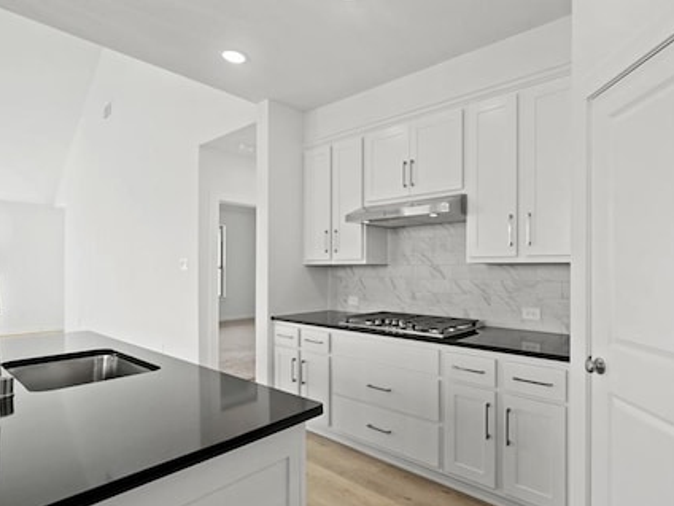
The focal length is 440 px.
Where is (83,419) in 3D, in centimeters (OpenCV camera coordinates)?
(-64, 43, 125)

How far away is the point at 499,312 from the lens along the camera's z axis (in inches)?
114

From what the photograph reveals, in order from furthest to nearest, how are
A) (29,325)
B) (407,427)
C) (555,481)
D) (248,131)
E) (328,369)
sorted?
(29,325) > (248,131) > (328,369) > (407,427) > (555,481)

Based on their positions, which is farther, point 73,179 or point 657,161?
point 73,179

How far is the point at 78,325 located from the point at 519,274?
8.23 meters

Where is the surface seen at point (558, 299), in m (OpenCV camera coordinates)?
(1.40, 0.29, 2.56)

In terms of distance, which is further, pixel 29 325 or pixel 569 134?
pixel 29 325

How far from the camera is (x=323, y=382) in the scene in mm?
3290

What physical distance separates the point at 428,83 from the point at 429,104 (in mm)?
158

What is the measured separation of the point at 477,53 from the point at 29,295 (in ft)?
30.6

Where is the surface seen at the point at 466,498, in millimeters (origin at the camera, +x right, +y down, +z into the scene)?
(739, 1386, 2353)

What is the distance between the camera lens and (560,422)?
1.97m

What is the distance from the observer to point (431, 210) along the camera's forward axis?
2754mm

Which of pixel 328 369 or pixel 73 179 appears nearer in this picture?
pixel 328 369

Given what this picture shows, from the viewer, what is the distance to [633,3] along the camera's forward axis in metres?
1.43

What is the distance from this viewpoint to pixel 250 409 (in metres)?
1.28

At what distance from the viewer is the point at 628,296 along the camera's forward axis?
142 cm

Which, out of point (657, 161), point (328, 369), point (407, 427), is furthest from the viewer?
point (328, 369)

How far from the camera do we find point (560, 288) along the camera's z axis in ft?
8.36

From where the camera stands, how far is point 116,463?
97 centimetres

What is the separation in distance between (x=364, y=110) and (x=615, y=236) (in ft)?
8.00

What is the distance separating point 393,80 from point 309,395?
249 cm

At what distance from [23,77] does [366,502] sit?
25.0ft
